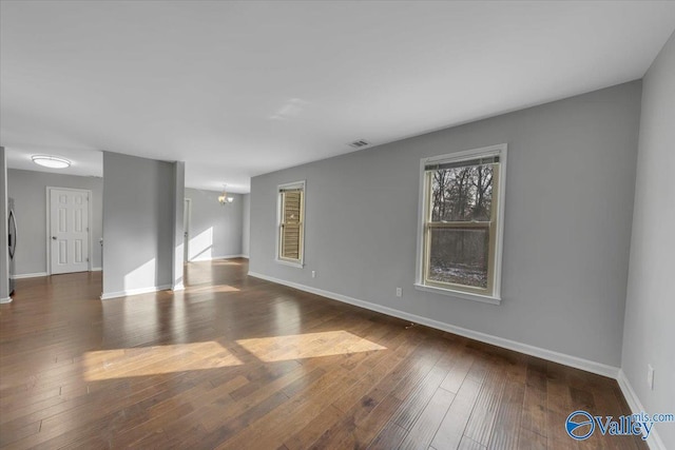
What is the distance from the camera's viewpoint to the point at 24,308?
11.8ft

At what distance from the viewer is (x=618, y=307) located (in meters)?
2.10

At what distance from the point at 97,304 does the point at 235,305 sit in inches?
81.2

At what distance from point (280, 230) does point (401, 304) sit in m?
3.08

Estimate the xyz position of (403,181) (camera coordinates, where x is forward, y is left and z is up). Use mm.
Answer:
(3447, -893, 586)

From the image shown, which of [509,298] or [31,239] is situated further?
[31,239]

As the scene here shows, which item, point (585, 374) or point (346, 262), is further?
point (346, 262)

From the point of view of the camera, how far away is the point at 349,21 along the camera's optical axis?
1445mm

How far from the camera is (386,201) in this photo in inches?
143

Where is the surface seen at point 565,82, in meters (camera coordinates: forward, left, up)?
(2.06, -1.85, 1.15)

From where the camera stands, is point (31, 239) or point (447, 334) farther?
point (31, 239)

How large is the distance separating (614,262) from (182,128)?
451 cm

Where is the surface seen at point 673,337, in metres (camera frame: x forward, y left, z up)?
(1.36, -1.79, -0.60)

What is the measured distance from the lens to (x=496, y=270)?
8.77ft

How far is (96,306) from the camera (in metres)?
3.77

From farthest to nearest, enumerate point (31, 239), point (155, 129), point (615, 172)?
point (31, 239) > point (155, 129) > point (615, 172)

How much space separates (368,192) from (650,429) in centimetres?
321

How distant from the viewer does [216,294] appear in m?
4.52

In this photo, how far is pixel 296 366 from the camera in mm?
2295

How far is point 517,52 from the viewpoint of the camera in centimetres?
169

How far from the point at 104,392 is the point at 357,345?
6.90 feet

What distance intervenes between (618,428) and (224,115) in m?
4.03

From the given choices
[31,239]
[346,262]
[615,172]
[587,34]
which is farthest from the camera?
[31,239]
